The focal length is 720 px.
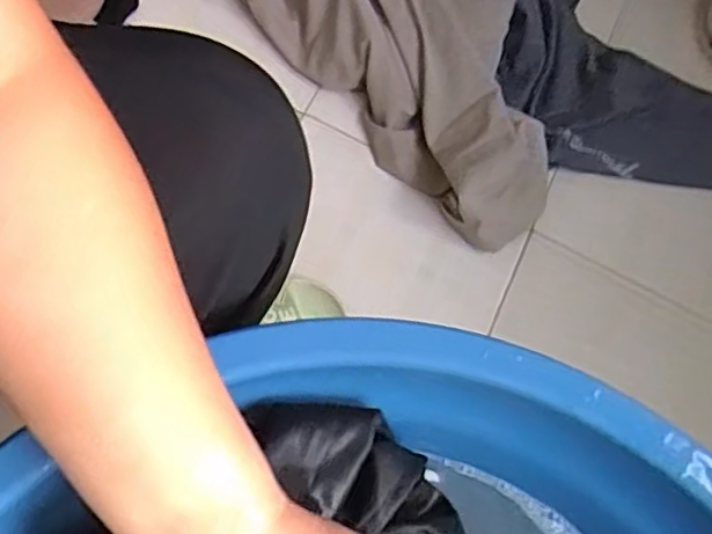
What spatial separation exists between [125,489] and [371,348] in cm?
13.6

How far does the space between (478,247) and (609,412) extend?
0.48 metres

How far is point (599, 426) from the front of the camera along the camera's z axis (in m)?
0.37

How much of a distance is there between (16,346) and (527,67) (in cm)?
79.4

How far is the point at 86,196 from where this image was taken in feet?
0.84

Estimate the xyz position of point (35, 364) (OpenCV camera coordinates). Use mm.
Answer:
(-115, 35, 253)

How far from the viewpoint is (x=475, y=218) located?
807 millimetres

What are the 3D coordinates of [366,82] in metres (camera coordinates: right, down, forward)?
(0.012, -0.221, 0.857)

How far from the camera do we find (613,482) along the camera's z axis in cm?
38.9

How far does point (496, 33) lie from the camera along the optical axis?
33.44 inches

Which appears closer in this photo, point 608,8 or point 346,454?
point 346,454

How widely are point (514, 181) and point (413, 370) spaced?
47.0 cm

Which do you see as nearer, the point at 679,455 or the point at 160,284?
the point at 160,284

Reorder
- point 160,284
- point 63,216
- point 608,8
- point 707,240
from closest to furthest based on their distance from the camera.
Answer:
point 63,216 → point 160,284 → point 707,240 → point 608,8

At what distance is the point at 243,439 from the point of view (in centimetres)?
28.9

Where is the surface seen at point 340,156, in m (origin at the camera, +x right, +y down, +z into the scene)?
(-0.019, -0.136, 0.883)

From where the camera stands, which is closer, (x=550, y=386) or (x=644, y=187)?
(x=550, y=386)

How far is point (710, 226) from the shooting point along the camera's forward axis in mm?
923

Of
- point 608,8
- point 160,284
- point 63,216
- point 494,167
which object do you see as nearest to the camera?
point 63,216

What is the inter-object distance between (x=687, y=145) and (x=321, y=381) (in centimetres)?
73.7

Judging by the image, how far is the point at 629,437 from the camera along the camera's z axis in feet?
1.21

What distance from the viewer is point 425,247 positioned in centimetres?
86.1

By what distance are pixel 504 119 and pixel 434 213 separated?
131mm
